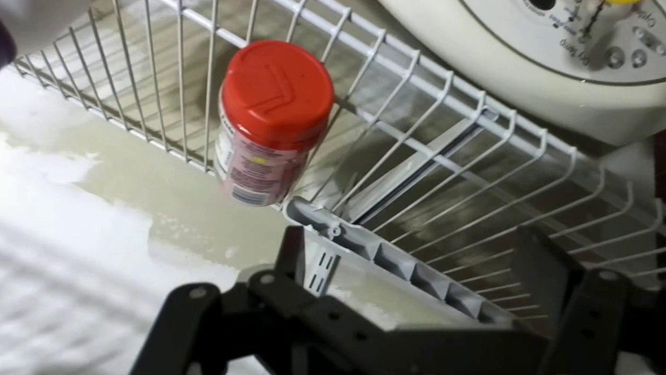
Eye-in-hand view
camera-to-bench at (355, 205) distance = not in the image
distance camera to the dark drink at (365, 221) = no dark drink in this image
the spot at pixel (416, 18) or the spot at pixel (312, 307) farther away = the spot at pixel (416, 18)
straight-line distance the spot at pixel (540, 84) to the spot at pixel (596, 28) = 3.0 in
